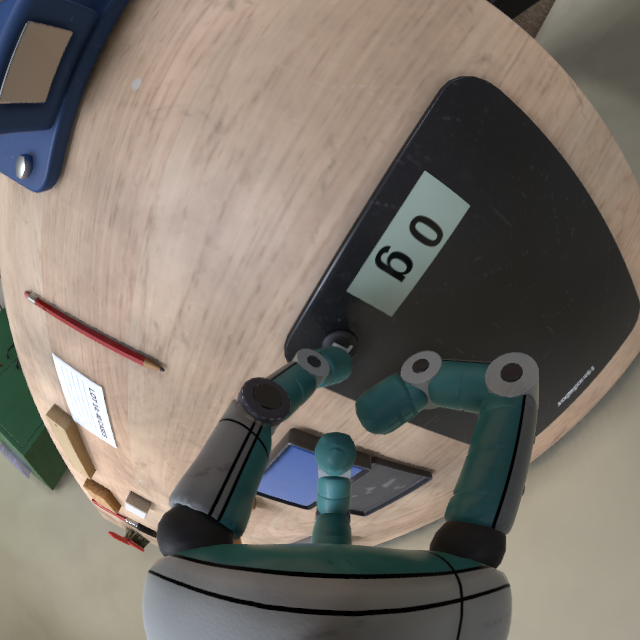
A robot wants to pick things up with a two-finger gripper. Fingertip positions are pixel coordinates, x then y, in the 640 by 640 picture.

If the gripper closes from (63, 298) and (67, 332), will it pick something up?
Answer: Yes

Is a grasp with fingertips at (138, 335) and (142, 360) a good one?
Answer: No

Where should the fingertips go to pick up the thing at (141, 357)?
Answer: [[76, 311], [82, 335]]

